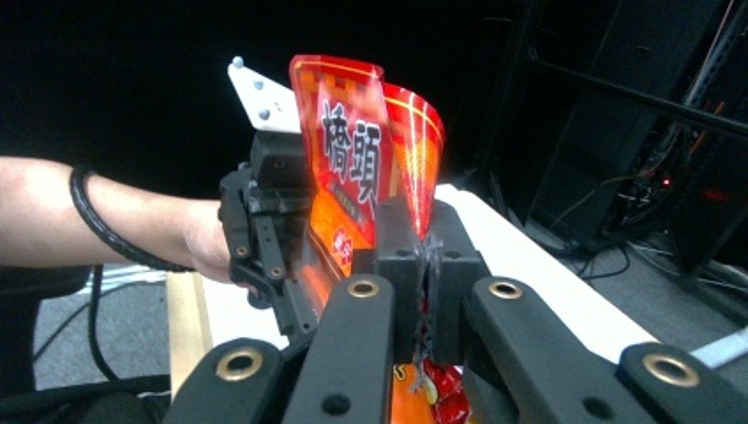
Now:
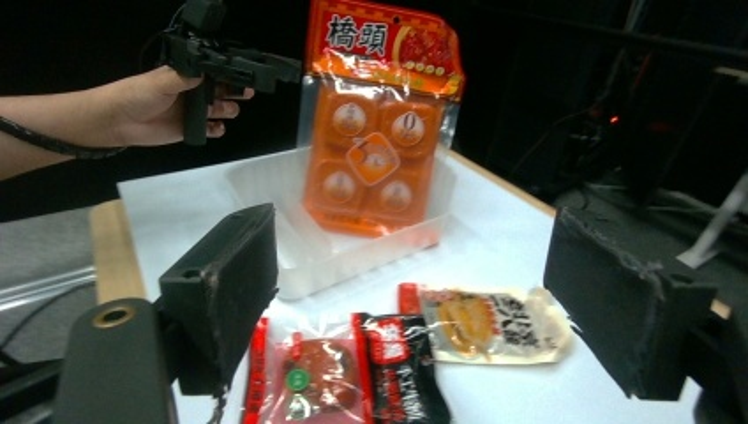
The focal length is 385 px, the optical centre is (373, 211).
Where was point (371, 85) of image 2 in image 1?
hidden
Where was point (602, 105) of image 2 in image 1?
[654, 167]
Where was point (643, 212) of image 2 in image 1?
[689, 283]
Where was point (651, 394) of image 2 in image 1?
on the gripper
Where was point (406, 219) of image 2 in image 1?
hidden
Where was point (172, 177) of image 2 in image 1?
hidden
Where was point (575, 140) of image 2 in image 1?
[622, 200]
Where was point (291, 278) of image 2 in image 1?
hidden
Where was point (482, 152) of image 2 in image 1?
[524, 201]
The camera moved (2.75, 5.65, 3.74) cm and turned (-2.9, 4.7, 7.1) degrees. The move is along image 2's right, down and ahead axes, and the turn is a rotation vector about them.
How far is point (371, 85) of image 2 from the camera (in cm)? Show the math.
In image 1: hidden, so can't triangulate
Estimated depth ≈ 43.8 cm
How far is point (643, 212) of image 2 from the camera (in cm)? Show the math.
In image 1: (689, 283)
Lens distortion: small
With the camera's turn undone = (689, 283) rotated by (2.9, -4.7, -7.1) degrees = (643, 224)
Disparity in y = 224 - 212 = 12 px
Pixels from centre = 224 - 211 = 13 px
Depth = (focal length × move down - pixels from centre × move ahead) / disparity = (385 × 5.65 - 13 × 3.74) / 12 = (2175.25 - 48.62) / 12 = 2126.63 / 12 = 177.2 cm
